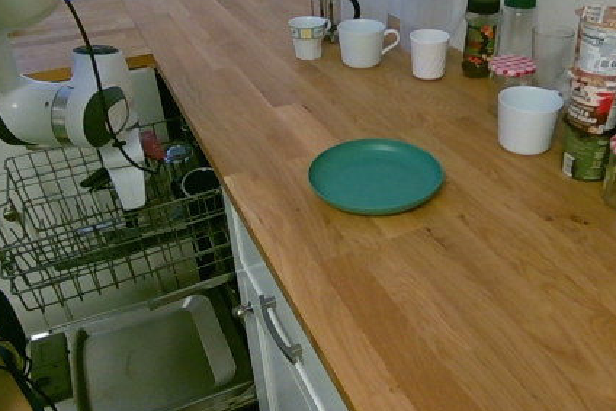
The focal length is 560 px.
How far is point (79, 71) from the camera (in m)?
0.845
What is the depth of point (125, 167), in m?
0.927
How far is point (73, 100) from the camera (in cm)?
81.3
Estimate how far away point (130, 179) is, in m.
0.930
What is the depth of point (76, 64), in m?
0.854
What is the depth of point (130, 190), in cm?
93.6
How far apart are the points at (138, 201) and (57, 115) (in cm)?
20.0
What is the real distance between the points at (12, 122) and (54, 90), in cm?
7.4
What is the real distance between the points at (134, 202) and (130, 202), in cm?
0.7
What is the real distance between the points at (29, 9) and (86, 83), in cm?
17.7
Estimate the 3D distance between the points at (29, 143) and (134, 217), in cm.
26.1
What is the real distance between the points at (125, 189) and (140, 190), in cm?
2.3
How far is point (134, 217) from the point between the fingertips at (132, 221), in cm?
2.3
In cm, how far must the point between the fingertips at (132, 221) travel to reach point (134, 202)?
14.8
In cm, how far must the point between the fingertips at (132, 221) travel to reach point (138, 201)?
14.9
